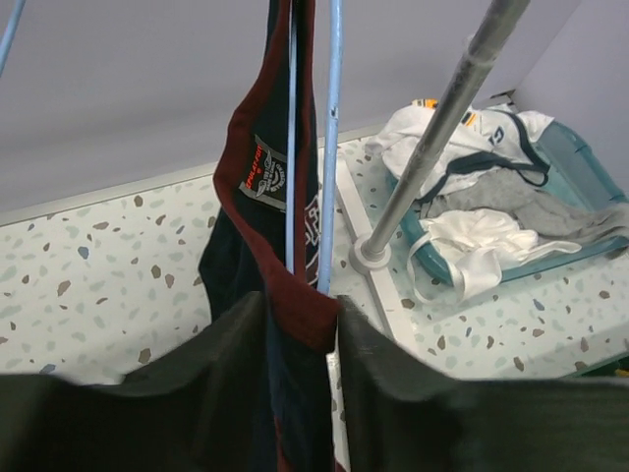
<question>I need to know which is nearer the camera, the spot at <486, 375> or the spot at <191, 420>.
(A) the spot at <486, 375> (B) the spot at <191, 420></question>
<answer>B</answer>
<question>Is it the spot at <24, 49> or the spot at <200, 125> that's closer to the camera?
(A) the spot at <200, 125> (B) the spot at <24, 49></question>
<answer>B</answer>
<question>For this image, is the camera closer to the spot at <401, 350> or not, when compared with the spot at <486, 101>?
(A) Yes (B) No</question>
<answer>A</answer>
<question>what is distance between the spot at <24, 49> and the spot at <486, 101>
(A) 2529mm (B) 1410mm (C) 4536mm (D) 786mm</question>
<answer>D</answer>
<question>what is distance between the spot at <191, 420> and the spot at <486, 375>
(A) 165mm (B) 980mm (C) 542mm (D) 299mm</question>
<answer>C</answer>
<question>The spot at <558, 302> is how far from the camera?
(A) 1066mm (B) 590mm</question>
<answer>B</answer>
